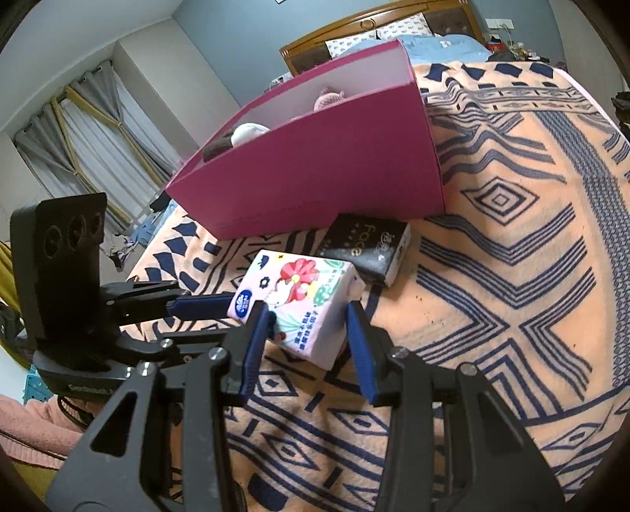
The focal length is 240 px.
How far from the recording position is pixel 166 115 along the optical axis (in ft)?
6.427

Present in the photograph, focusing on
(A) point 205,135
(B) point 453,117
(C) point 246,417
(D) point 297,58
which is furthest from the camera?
(A) point 205,135

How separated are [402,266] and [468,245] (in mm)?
51

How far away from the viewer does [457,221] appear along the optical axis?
15.4 cm

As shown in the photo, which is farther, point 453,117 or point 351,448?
point 453,117

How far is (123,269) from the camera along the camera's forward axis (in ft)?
5.407

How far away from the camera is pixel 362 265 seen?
15.8cm

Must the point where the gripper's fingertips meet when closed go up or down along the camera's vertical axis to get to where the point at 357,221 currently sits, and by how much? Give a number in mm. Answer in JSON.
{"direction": "up", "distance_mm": 56}

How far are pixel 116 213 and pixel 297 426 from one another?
2.541 metres

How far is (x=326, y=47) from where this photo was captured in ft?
5.036

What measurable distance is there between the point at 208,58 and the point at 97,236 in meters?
3.111

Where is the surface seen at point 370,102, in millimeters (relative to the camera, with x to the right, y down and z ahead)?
(37, -82, 117)

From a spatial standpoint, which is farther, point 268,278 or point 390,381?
point 268,278

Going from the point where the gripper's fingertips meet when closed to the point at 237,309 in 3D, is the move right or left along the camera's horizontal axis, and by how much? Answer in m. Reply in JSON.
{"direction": "left", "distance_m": 0.043}

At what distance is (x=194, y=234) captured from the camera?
0.359m

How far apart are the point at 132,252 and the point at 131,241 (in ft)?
0.428

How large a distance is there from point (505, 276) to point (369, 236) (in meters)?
0.101

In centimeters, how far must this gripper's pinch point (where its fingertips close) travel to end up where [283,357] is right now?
6.0

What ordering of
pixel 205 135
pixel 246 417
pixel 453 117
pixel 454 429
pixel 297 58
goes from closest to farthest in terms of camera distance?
pixel 454 429
pixel 246 417
pixel 453 117
pixel 297 58
pixel 205 135

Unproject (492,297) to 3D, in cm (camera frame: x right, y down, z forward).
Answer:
(11.2, 3.0, 11.1)

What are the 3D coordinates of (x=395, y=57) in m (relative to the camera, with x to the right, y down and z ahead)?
(0.124, -0.260, 0.239)

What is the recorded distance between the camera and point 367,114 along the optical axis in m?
0.123

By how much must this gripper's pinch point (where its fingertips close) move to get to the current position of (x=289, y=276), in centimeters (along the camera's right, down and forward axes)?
(-1.0, -2.0, 0.5)

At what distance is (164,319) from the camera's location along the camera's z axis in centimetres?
27.5

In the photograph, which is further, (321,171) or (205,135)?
(205,135)

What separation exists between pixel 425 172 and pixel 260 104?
34.8 cm

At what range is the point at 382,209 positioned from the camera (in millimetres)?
185
